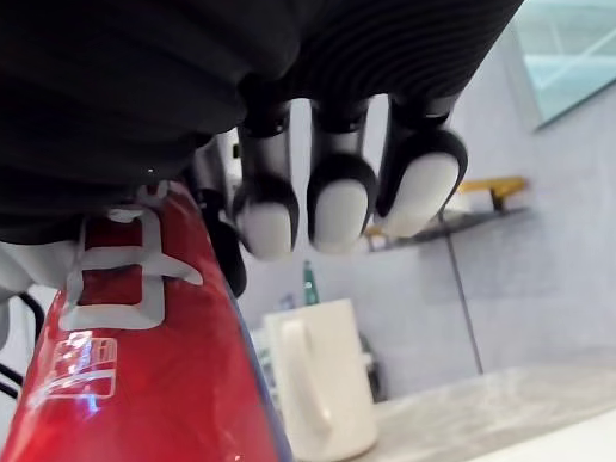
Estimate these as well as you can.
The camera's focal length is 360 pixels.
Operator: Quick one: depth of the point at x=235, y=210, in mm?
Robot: 114 mm.
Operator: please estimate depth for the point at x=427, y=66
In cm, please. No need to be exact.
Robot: 8 cm.
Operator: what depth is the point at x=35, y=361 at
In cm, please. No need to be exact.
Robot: 8 cm.
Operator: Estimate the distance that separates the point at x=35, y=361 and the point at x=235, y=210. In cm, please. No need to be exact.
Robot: 6 cm.
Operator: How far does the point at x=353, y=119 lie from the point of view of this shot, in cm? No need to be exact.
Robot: 11 cm.
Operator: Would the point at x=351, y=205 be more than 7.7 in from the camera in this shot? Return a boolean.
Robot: False
